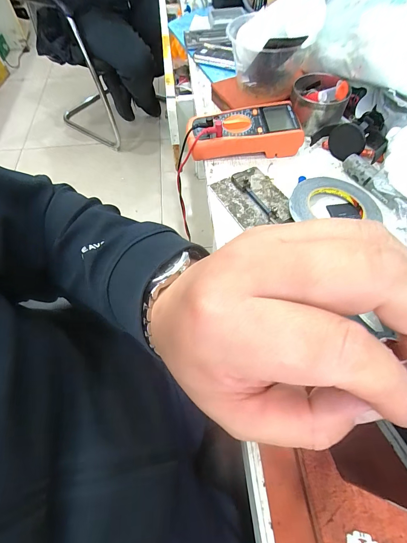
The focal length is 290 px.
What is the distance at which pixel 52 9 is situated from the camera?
1.314 metres

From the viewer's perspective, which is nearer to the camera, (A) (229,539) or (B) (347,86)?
(A) (229,539)

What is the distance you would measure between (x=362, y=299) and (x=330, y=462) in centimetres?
21.1

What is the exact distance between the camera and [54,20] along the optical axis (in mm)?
1378

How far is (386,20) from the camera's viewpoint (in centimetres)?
38.4

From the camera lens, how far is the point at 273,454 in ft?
0.864

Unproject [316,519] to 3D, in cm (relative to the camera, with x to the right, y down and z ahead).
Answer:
(8.7, 19.2, 22.1)

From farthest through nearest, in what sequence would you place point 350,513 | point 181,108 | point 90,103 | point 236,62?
1. point 90,103
2. point 181,108
3. point 236,62
4. point 350,513

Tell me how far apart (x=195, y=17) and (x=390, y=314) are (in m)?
0.950

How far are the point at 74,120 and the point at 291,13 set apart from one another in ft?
6.386

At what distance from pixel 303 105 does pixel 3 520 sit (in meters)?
0.584

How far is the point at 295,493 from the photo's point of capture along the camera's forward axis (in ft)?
0.814

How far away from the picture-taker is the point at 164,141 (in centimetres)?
179.2

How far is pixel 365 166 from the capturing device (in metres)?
0.422

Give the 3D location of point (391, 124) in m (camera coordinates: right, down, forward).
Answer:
(0.298, -0.234, 0.453)

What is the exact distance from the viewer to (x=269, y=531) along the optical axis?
0.787ft

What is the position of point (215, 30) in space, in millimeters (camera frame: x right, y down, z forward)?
(28, -550, 651)

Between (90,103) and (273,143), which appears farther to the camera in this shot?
(90,103)

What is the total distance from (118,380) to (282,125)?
45.0cm

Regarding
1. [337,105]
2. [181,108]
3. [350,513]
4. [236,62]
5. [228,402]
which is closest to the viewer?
[228,402]

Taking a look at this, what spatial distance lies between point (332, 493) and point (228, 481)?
311 mm

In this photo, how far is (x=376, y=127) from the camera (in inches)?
18.11

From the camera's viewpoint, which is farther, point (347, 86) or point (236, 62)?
point (236, 62)
